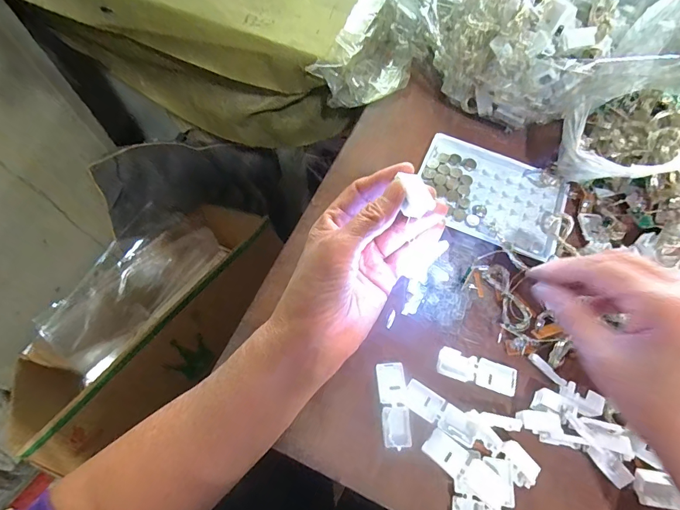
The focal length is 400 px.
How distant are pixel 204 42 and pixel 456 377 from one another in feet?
1.38

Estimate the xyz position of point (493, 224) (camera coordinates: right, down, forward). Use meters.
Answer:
(0.135, -0.027, 0.351)

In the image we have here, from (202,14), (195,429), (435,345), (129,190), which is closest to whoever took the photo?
(195,429)

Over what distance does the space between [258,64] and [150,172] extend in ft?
1.54

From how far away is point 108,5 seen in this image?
0.46 m

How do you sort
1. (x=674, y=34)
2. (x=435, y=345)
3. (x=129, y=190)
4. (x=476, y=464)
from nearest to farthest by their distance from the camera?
(x=476, y=464), (x=435, y=345), (x=674, y=34), (x=129, y=190)

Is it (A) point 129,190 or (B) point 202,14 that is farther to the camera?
(A) point 129,190

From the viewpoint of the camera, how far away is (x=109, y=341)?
78.9 cm

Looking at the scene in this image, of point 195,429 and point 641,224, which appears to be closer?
point 195,429

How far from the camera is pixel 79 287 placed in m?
0.74

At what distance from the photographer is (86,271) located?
2.482ft

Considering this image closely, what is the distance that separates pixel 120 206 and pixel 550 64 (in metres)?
0.77

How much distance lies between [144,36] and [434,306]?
1.493 ft

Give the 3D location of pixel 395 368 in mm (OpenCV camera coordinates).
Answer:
(41, 83, 293)

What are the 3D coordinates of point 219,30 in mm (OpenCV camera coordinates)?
(-124, -232, 413)

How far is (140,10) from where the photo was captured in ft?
1.45

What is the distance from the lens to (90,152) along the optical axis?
734 millimetres

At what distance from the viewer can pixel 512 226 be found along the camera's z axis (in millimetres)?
351

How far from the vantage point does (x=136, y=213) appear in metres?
0.79

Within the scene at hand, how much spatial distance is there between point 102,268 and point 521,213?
73.9cm

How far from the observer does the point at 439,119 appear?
1.341 feet

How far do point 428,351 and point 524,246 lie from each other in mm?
126

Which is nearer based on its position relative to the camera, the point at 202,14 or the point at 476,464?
the point at 476,464
